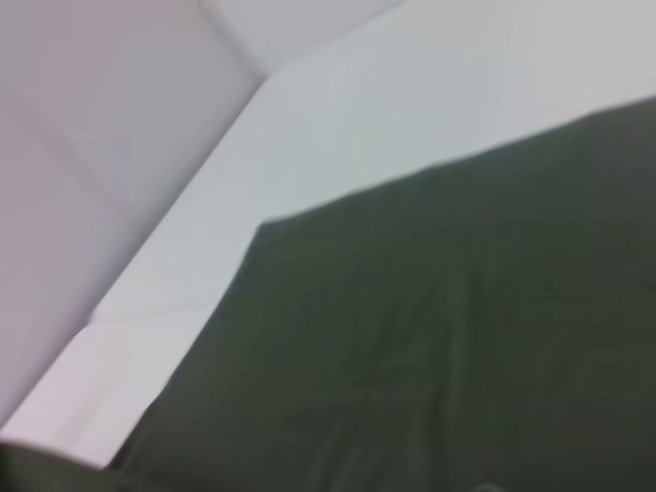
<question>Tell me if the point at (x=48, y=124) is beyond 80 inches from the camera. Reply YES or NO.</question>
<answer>NO.</answer>
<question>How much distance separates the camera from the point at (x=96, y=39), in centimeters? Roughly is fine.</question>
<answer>100 centimeters.</answer>
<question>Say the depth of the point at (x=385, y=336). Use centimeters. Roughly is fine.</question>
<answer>45 centimeters.</answer>
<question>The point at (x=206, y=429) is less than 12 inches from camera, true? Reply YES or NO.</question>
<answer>NO.</answer>
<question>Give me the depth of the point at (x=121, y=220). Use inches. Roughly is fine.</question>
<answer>39 inches.</answer>
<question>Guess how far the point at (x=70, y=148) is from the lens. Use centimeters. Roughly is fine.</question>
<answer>95 centimeters.</answer>
